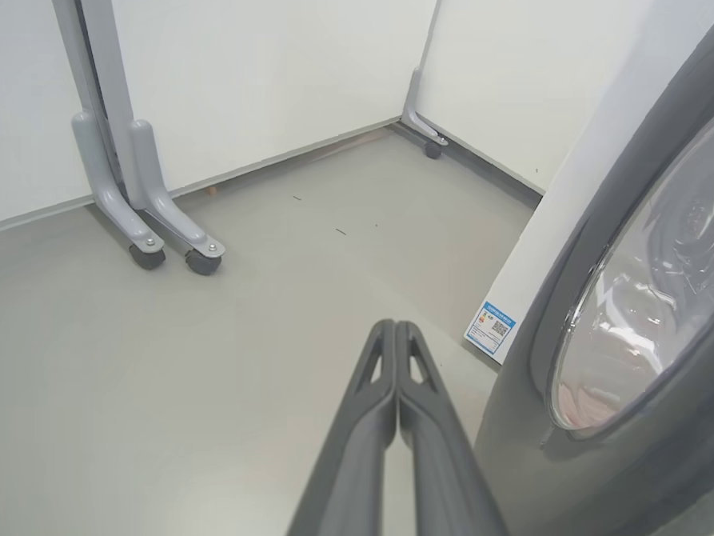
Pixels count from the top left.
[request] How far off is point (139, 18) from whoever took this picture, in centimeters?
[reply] 63.5 centimeters.
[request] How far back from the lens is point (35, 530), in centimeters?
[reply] 41.9 centimeters.
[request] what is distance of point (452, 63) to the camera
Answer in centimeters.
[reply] 106.4 centimeters.
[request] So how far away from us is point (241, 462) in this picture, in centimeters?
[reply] 50.6 centimeters.
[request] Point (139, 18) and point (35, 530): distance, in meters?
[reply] 0.706 meters.
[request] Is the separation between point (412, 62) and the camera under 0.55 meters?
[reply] No.
